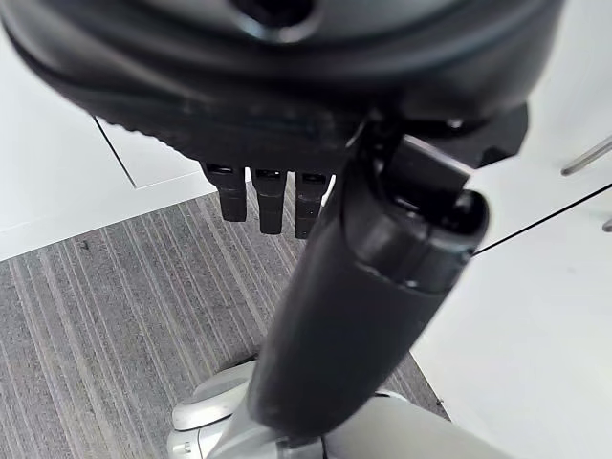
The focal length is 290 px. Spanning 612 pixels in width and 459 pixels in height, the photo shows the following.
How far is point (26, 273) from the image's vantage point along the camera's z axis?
0.57 m

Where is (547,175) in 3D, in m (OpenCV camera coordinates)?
(0.242, -0.069, 0.308)

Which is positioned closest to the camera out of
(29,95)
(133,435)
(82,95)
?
(82,95)

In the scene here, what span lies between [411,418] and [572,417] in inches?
20.16

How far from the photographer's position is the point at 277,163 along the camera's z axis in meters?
0.07

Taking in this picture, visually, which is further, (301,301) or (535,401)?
(535,401)

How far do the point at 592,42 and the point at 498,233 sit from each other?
0.22 m

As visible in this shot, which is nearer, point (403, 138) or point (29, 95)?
point (403, 138)

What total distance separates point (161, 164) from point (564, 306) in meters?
0.71

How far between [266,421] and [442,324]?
60.0 cm

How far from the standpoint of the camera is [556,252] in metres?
0.34

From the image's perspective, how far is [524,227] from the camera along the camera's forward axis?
35.6 cm

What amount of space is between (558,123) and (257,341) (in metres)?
0.61

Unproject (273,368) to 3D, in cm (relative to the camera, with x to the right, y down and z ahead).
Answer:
(-1.1, 3.1, 7.0)

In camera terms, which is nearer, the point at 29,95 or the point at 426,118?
the point at 426,118

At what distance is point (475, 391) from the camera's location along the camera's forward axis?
600mm

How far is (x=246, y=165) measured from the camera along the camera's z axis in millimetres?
80

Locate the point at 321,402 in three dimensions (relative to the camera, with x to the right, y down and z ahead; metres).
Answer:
(0.000, 0.038, 0.069)

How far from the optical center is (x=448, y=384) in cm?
67.7

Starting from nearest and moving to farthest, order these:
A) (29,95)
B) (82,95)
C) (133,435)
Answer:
(82,95) < (29,95) < (133,435)

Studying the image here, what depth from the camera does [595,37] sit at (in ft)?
0.76

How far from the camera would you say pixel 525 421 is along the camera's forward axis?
50.3 cm

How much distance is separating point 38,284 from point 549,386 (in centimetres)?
92.1
